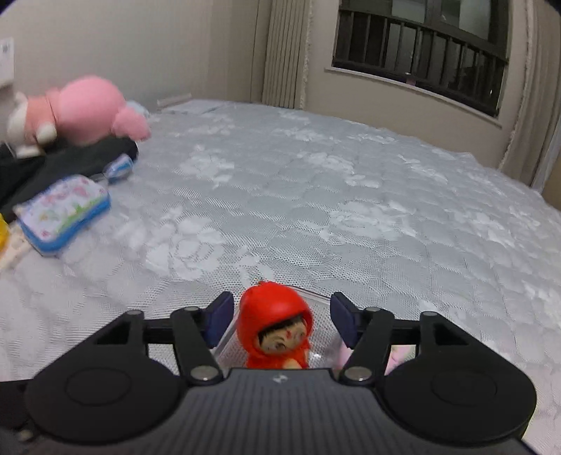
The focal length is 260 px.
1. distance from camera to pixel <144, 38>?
about 768 millimetres
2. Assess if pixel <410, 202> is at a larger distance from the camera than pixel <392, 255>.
yes
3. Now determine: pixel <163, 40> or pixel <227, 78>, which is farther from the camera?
pixel <227, 78>
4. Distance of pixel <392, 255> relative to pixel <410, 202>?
about 195 millimetres
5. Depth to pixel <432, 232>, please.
about 390 millimetres
